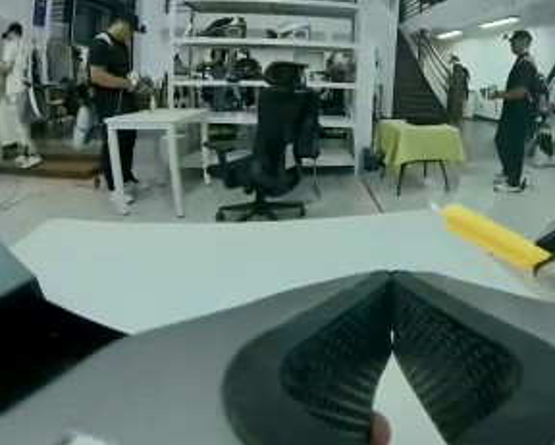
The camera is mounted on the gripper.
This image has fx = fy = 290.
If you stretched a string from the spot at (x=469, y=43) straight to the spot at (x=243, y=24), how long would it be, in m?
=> 5.36 m.
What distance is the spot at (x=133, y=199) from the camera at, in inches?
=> 111 in.
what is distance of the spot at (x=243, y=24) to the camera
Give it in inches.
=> 104 in.
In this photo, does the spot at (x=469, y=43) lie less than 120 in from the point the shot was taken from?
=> No.
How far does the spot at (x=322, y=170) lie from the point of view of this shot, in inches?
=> 133 in.
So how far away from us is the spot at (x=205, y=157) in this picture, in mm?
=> 3015 mm.
